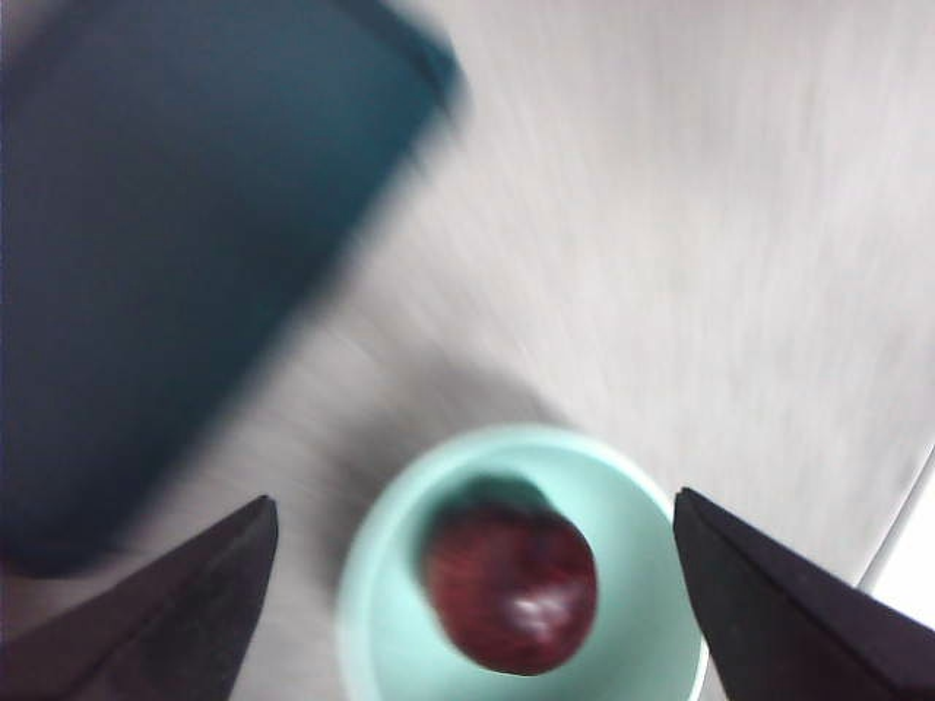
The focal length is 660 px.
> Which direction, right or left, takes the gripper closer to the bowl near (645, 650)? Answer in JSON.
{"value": "right"}
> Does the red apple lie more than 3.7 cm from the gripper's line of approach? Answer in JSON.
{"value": true}
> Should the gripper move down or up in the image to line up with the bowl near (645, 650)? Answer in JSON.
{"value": "down"}
